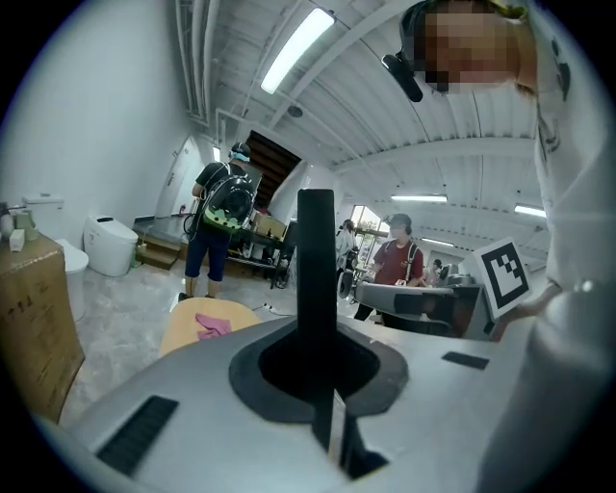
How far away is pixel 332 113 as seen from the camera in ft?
5.38

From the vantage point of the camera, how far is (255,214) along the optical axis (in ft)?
9.55

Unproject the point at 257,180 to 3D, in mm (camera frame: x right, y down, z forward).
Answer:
(-1003, -1195, 2505)

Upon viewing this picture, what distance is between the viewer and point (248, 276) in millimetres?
2476

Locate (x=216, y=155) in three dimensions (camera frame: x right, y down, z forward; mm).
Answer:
(-2787, -2610, 3432)

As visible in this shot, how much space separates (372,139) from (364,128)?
0.789 feet

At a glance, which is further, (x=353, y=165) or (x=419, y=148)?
(x=353, y=165)

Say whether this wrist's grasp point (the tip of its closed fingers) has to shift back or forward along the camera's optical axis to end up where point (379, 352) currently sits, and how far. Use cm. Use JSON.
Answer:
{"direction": "back", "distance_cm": 4.9}

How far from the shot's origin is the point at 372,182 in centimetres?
316.1

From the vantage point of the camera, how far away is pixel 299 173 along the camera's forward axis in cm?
314.0

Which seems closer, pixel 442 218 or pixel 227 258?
pixel 227 258

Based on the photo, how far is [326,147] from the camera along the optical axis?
2540mm

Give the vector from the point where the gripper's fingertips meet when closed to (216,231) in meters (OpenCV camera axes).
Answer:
(-0.815, -0.161, 0.996)

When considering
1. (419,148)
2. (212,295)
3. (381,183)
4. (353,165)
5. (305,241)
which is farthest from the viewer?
(381,183)

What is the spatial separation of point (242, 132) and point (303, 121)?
1333 mm

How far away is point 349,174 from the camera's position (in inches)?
126.51

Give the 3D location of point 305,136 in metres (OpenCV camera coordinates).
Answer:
(-0.104, -2.037, 2.370)

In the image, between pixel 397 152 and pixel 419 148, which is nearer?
pixel 419 148

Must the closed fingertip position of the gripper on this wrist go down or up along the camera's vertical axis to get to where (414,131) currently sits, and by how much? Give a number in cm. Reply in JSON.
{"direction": "up", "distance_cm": 155.1}

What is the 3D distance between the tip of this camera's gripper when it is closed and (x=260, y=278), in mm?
2760

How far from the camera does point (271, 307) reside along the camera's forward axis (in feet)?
5.59

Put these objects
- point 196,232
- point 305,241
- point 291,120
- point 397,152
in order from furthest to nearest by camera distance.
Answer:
point 291,120
point 397,152
point 196,232
point 305,241

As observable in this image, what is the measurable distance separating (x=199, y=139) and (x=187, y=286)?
13.120 ft

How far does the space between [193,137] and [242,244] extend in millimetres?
3010

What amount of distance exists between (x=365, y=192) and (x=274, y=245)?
2941 millimetres

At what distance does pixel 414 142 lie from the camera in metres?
1.58

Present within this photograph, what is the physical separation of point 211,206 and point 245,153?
60.8cm
